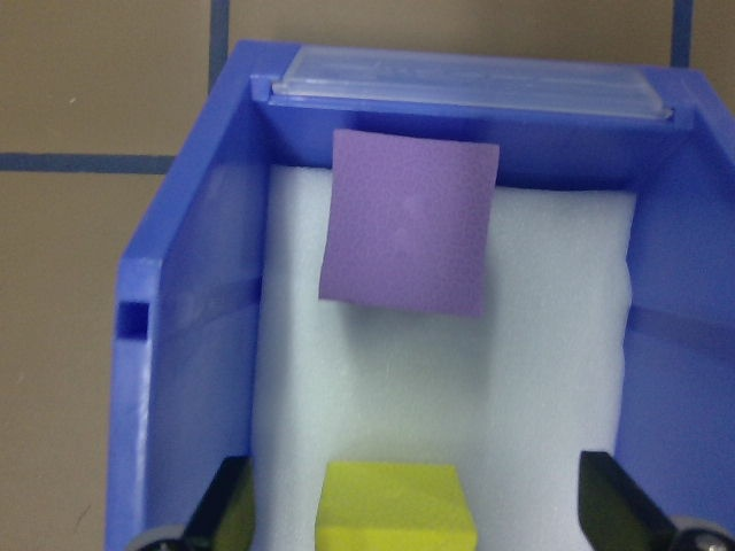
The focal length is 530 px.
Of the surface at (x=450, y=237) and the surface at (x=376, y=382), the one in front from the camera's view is the surface at (x=450, y=237).
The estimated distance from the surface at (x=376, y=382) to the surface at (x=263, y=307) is 0.064 metres.
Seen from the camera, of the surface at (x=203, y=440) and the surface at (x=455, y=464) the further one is the surface at (x=455, y=464).
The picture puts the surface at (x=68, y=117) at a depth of 0.283 metres.
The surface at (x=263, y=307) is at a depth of 0.250 metres.
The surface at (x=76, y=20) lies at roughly 0.279 metres from the camera.
